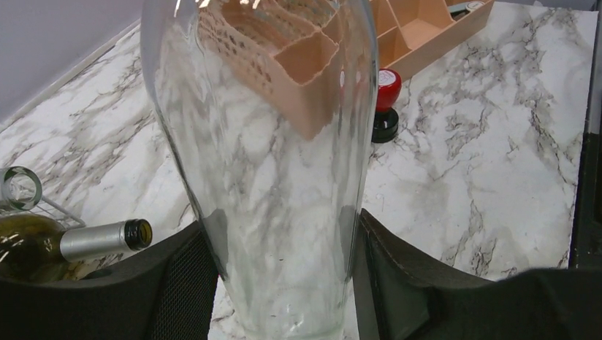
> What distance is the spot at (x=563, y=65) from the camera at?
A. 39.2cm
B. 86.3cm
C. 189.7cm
A.
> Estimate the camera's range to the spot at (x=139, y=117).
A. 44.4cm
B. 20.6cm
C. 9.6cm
A.
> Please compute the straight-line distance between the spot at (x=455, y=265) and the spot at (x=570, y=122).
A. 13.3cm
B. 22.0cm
B.
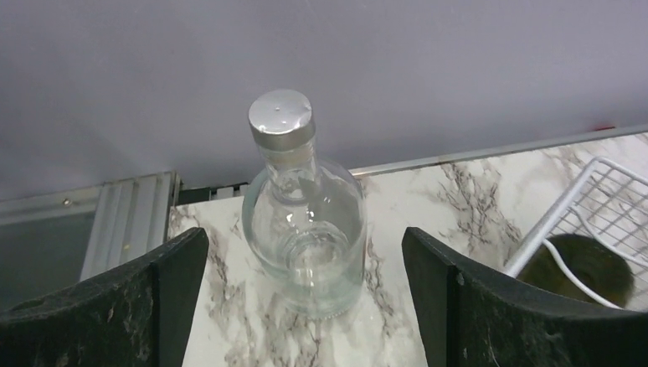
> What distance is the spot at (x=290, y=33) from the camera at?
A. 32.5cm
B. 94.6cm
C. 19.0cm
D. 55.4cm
A.
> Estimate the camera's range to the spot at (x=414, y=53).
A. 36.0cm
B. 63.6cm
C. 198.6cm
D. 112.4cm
A.
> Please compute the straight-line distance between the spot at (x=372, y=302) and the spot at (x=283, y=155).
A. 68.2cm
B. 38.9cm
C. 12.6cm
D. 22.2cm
D.
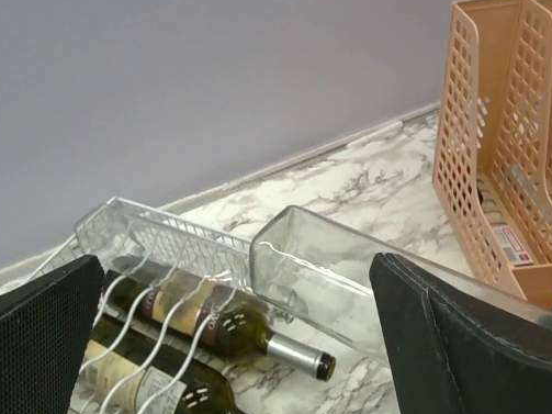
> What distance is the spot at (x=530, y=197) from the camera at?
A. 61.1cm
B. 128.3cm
A.
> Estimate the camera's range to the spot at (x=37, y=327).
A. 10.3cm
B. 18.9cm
A.
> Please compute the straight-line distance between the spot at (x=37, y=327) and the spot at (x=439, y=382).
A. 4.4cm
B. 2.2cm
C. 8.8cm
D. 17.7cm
C.
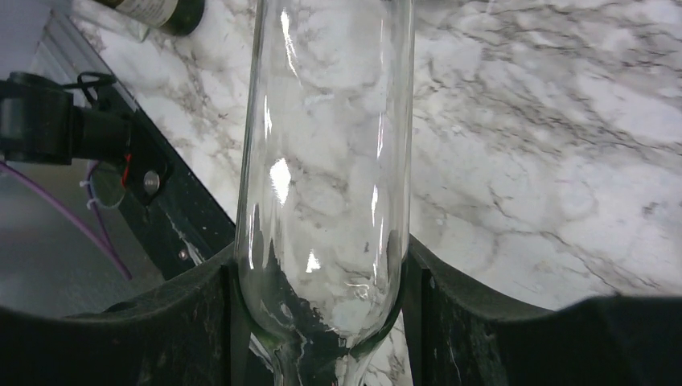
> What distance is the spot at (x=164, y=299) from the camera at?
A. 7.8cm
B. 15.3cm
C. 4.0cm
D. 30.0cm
A.
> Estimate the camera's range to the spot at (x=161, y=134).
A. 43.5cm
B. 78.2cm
A.
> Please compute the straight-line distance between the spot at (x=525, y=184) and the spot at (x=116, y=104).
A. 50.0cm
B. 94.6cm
A.
